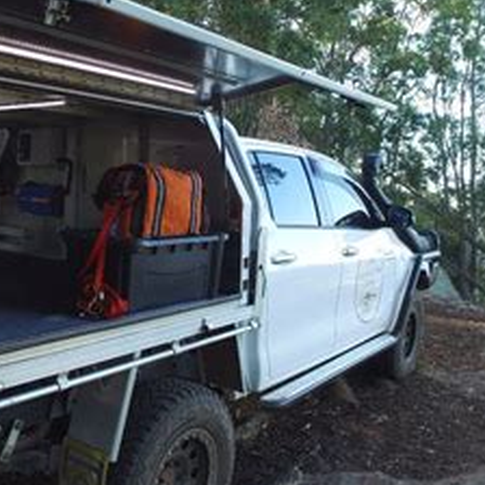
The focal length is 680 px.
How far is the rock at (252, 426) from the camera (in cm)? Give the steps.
Opposite edges: (236, 438), (267, 414)
Actual size ~ 26.1 cm
Size in the image = sqrt((267 - 236)**2 + (438 - 414)**2) = 39 px
Depth = focal length * actual size / size in the image = 680 * 26.1 / 39 = 455.1 cm
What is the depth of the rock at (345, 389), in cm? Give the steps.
Opposite edges: (334, 378), (357, 406)
Actual size ~ 27.2 cm
Size in the image = sqrt((357 - 334)**2 + (406 - 378)**2) = 36 px
Depth = focal length * actual size / size in the image = 680 * 27.2 / 36 = 513.8 cm
